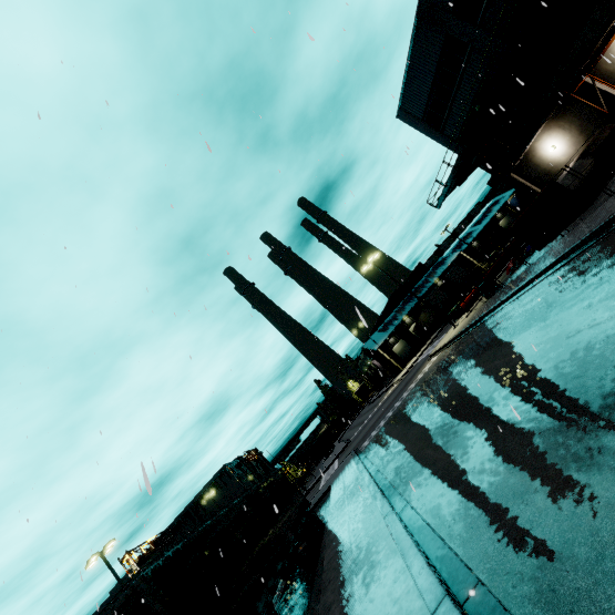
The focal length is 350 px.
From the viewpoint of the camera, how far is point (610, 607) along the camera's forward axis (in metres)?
3.05

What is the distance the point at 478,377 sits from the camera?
12742mm

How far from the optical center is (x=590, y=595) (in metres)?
3.28

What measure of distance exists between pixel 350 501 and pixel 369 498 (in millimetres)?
3093

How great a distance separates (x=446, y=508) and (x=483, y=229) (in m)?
81.9

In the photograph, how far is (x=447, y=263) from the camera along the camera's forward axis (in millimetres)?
64101

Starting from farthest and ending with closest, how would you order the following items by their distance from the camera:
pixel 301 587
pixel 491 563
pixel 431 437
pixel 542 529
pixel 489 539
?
pixel 301 587 → pixel 431 437 → pixel 489 539 → pixel 491 563 → pixel 542 529

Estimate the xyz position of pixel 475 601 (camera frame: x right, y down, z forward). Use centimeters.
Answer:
(211, 362, 445)

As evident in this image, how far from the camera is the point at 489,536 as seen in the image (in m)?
5.29

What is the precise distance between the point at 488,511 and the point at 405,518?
3.48 metres

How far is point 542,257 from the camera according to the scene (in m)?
17.6

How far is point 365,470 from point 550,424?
13.3 metres

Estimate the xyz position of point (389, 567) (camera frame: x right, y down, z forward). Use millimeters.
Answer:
(1601, 4944, 6891)

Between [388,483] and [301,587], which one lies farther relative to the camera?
[301,587]

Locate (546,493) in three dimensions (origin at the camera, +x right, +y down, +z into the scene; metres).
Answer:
(3.28, 2.52, 4.83)

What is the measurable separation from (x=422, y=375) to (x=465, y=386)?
17.1 metres

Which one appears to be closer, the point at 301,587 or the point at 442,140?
the point at 301,587

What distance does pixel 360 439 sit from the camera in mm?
37299

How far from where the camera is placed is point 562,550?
3.92 m

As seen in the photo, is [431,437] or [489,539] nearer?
[489,539]

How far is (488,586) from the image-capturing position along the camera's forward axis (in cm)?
456

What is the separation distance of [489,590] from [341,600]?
15.6 ft

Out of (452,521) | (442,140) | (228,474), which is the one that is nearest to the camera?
(452,521)
